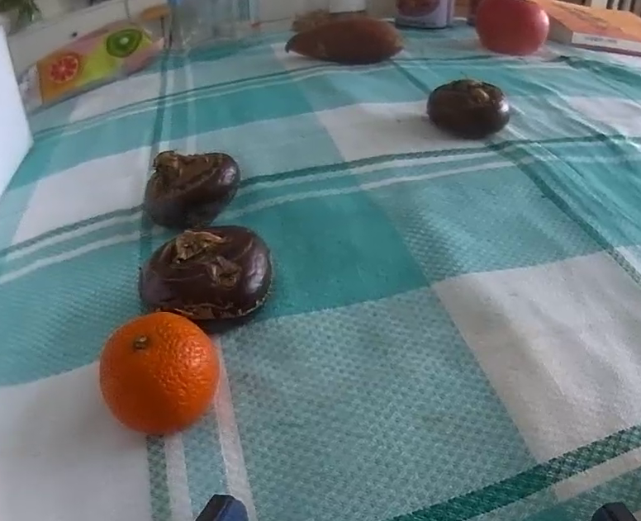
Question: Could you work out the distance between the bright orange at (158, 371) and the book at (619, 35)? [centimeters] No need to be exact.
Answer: around 58 cm

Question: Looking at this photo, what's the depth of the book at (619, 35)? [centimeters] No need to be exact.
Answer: around 47 cm

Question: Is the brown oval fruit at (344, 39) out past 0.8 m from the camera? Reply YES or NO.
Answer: NO

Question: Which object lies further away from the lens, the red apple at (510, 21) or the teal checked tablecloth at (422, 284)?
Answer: the red apple

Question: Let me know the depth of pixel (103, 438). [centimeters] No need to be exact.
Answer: around 13 cm

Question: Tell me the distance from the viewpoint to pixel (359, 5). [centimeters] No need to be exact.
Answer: around 48 cm

